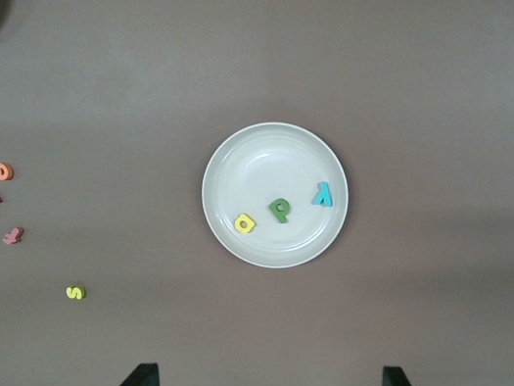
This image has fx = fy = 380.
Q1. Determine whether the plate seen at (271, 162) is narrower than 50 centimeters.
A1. yes

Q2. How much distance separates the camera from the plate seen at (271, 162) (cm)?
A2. About 51.9 centimeters.

